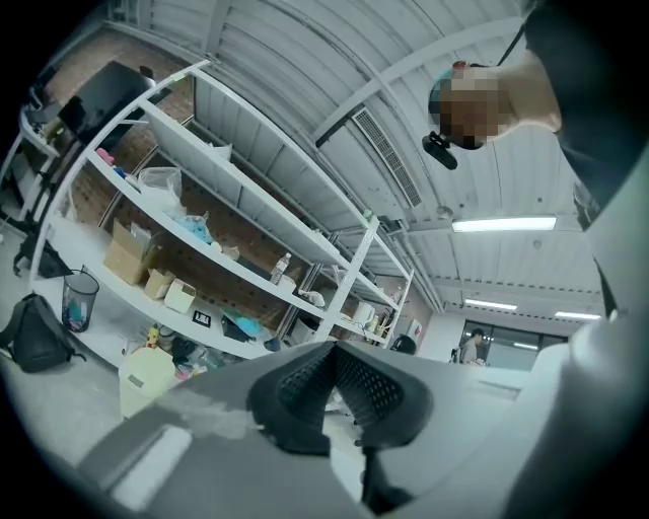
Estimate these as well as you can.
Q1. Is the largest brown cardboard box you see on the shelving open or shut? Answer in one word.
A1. Open

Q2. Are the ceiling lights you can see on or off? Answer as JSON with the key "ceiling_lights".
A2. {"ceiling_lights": "on"}

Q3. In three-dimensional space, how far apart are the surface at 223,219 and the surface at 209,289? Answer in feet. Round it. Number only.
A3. 2

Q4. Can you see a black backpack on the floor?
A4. Yes, there is a black backpack on the floor.

